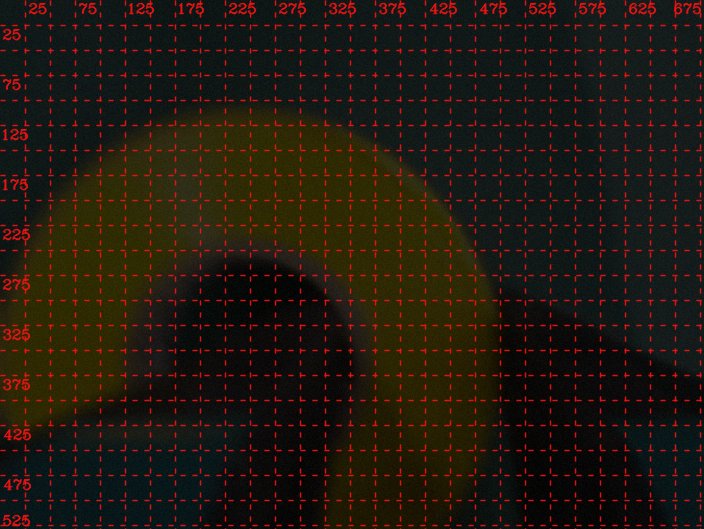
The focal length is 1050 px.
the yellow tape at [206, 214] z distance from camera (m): 0.145
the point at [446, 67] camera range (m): 0.163
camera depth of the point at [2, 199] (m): 0.170
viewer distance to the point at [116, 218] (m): 0.146
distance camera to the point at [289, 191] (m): 0.144
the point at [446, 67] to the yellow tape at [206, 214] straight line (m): 0.046
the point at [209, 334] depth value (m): 0.166
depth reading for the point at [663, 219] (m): 0.162
